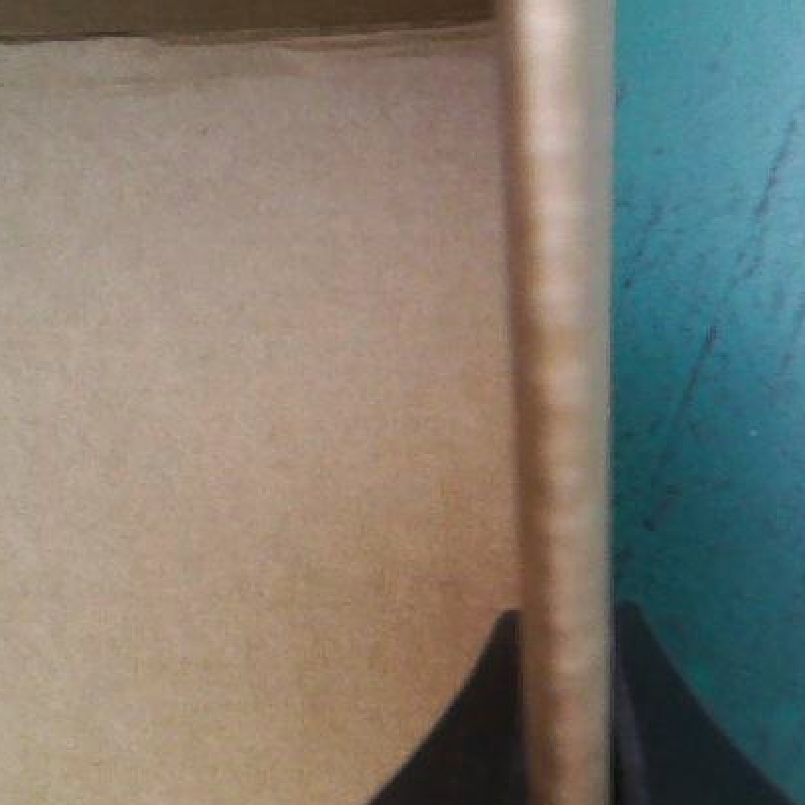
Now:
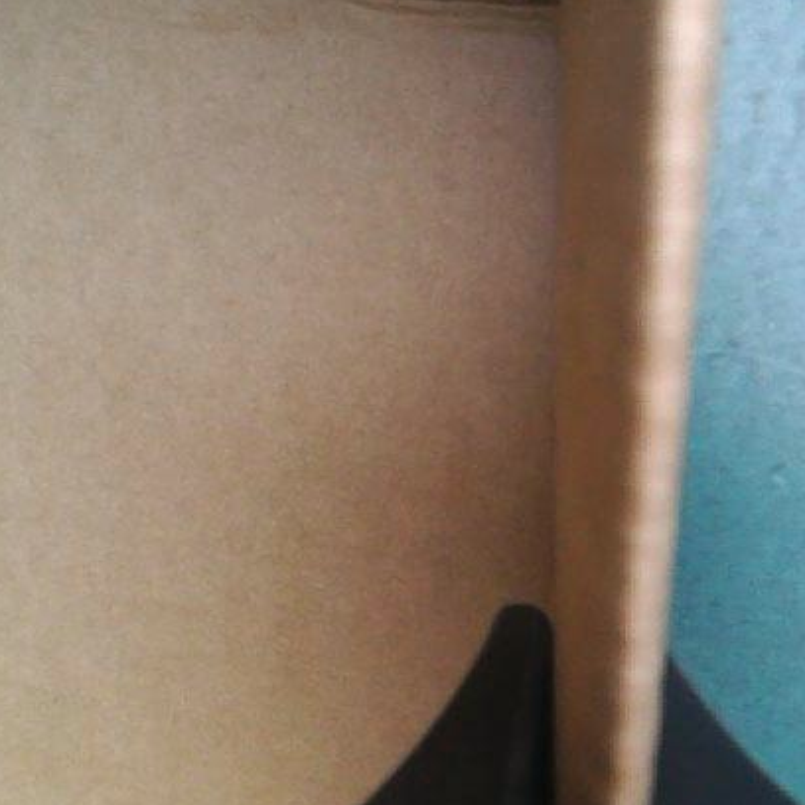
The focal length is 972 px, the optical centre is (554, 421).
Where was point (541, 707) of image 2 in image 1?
on the gripper
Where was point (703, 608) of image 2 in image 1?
out of view
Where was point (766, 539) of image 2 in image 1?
out of view
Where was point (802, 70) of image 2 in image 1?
out of view
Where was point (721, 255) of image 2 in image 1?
out of view
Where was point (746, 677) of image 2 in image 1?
out of view
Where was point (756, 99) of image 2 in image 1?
out of view
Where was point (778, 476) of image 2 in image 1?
out of view
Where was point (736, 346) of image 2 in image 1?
out of view
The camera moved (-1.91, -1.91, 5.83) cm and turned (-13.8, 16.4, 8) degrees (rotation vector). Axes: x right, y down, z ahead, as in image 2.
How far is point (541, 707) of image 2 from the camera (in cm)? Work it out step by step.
Same point in image 1: it moves with the camera, so can't triangulate
Depth by eye ≈ 9.5 cm
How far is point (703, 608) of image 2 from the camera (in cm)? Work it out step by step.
Same point in image 1: out of view, so can't triangulate
Depth by eye ≈ 18.4 cm
